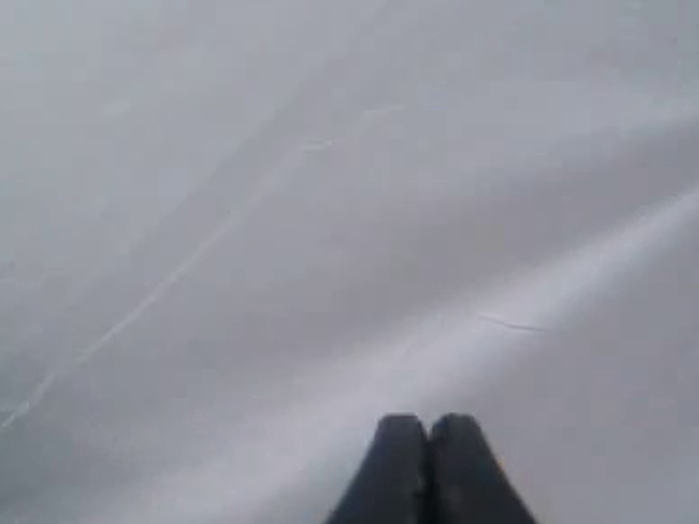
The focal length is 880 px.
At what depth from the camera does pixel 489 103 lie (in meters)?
0.849

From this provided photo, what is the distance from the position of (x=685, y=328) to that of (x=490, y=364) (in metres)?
0.216

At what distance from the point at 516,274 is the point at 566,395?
13.3 cm

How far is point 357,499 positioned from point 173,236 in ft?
2.407

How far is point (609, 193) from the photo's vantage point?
883 mm

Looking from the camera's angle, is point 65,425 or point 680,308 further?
point 680,308

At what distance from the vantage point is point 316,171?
82.5 centimetres

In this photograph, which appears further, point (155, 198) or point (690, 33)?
point (690, 33)

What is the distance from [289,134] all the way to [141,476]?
34.1cm

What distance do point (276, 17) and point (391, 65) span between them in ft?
0.374

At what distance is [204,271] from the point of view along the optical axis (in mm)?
816

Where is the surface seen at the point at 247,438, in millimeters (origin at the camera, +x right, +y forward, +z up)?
(-95, 848, -166)

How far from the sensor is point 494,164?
0.856 m

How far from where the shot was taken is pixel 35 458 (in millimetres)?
810

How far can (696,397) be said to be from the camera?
913 mm

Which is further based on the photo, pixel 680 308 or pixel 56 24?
pixel 680 308

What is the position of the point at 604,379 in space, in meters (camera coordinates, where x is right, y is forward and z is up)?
(0.260, 0.892, -0.120)

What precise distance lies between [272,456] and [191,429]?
0.080 m

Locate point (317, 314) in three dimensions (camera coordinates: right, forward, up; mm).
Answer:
(-30, 845, -49)

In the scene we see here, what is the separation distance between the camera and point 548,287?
878mm

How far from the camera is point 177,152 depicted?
80.0 centimetres
